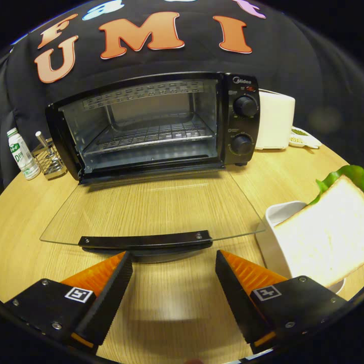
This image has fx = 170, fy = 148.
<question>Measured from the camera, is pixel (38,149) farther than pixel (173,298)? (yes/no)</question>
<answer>Yes.</answer>
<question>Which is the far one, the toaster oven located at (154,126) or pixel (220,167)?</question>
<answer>The toaster oven located at (154,126).</answer>
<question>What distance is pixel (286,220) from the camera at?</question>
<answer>Approx. 13.9 centimetres.</answer>
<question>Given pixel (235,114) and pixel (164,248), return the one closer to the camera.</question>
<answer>Pixel (164,248).</answer>
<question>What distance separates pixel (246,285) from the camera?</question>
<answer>Approx. 7.9 centimetres.</answer>
